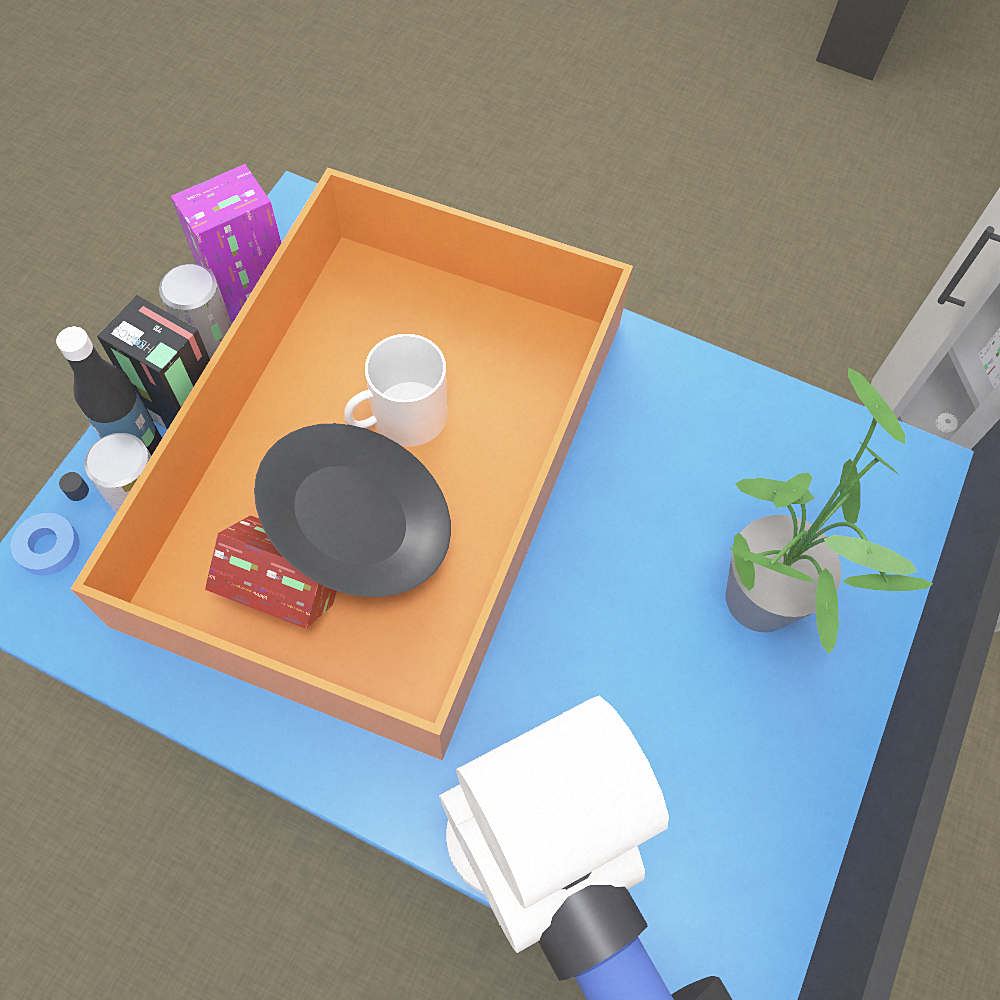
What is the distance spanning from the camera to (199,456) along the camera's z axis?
118.3 cm

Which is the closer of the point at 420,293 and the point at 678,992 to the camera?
the point at 678,992

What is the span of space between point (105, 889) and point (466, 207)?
1.491 meters

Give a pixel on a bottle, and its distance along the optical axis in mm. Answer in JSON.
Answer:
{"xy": [105, 391], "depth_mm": 1077}

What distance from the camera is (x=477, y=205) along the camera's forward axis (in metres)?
2.217

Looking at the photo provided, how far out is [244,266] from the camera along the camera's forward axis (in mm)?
1241

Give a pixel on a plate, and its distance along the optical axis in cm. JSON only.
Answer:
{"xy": [352, 510], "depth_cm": 113.0}

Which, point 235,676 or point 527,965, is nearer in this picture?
point 235,676

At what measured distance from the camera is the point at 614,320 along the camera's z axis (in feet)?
4.038

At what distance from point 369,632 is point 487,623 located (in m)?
0.166

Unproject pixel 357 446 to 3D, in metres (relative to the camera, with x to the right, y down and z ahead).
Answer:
(-0.163, -0.061, 1.172)

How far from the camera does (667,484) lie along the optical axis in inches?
48.33

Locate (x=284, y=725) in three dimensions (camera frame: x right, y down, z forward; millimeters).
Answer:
(-230, 241, 1091)

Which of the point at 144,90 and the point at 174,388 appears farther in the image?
the point at 144,90

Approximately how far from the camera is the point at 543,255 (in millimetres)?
1248

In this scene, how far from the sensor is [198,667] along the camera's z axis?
1.115 metres

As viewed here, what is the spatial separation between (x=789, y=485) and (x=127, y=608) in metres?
0.660

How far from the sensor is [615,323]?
49.54 inches

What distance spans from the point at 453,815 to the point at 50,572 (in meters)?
0.576
